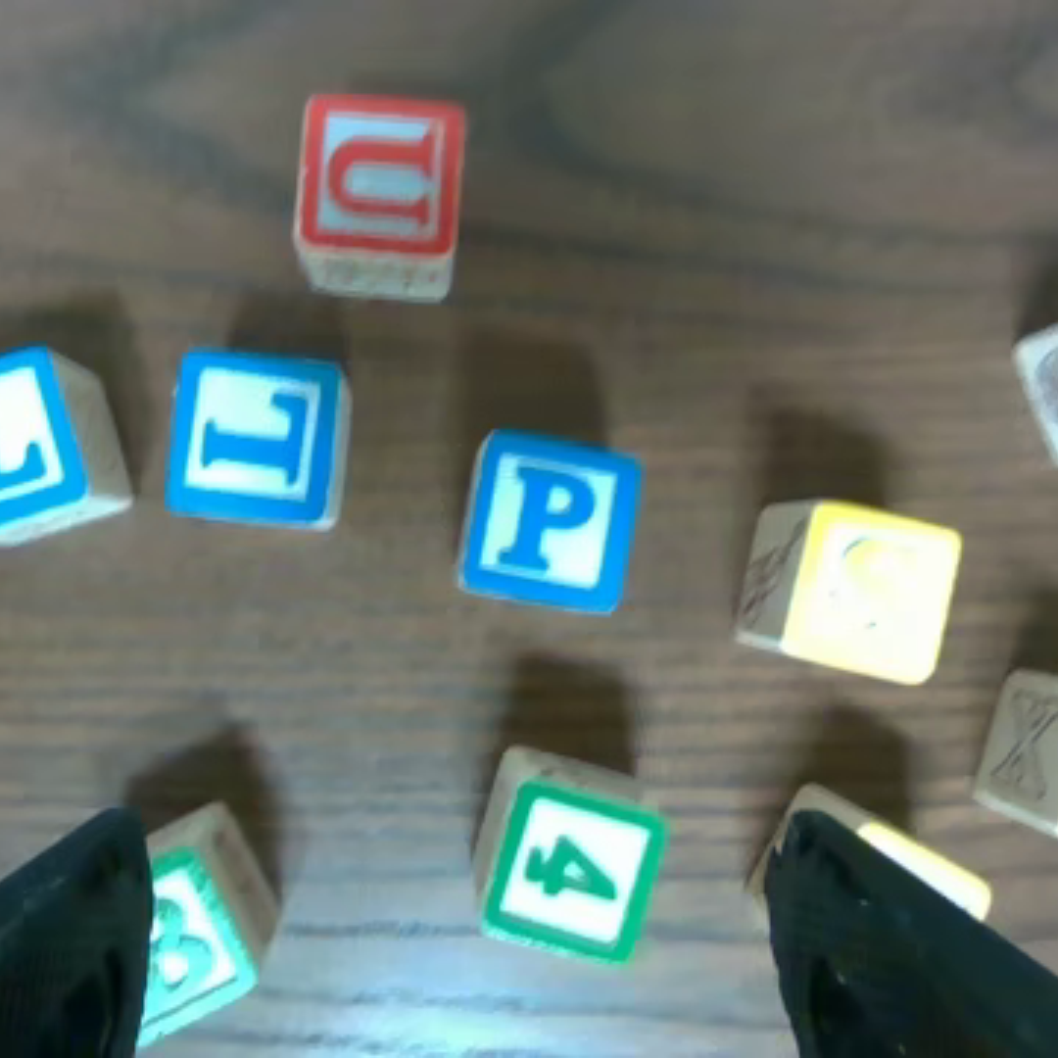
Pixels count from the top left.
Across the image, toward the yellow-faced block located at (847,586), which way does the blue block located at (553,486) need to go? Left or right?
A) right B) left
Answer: A
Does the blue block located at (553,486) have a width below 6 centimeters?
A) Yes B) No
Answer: A
